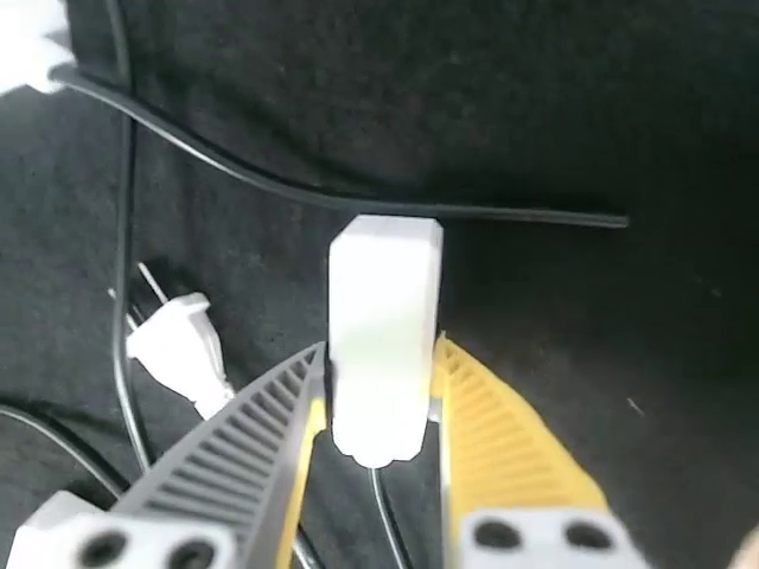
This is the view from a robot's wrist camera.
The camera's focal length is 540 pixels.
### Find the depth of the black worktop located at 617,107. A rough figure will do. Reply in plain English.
12 cm from the camera.

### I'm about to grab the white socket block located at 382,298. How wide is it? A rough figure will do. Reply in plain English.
Somewhere near 2 cm.

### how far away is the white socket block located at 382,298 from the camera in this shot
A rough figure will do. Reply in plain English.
The white socket block located at 382,298 sits about 11 cm away.

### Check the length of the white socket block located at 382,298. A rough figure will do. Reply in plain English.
About 6 cm, I think.

